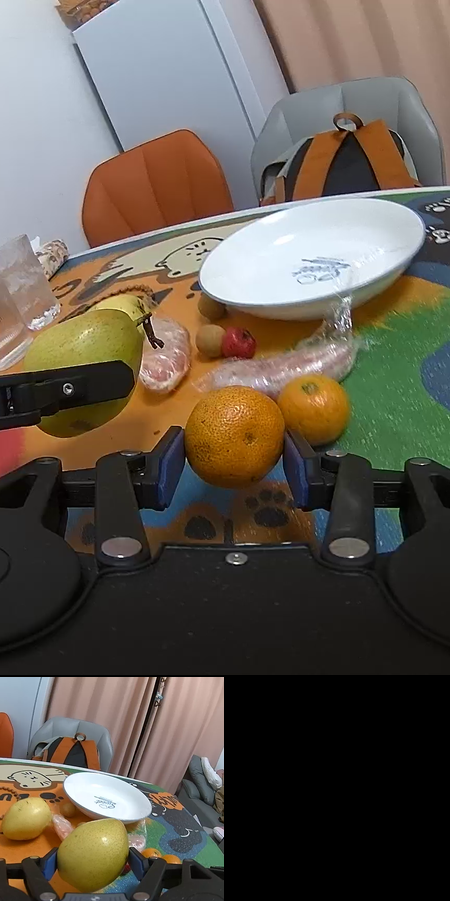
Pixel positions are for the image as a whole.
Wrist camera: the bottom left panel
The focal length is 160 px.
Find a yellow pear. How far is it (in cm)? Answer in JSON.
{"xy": [25, 819], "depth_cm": 20.2}
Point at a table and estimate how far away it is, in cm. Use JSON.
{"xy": [203, 840], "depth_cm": 36.3}
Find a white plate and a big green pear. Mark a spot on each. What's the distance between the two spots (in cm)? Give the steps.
White plate: pixel (139, 817), depth ~ 30.6 cm
Big green pear: pixel (93, 853), depth ~ 11.5 cm
Offset across the image ~ 9.2 cm
Depth offset = 30.6 - 11.5 = 19.1 cm
Straight-line distance = sqrt(offset across the image**2 + depth offset**2) = sqrt(9.2**2 + 19.1**2) = 21.2 cm
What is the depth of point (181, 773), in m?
1.884
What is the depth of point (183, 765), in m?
1.808
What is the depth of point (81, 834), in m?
0.125
